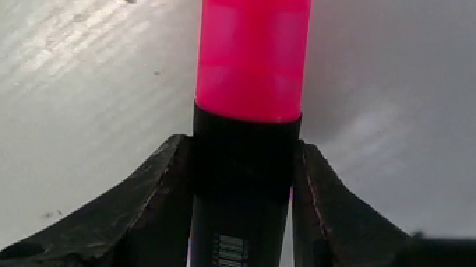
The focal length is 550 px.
How far from the tips of my gripper is the black pink-capped marker seen at (254, 45) in centimetres? Leave out the unit.
Answer: 4
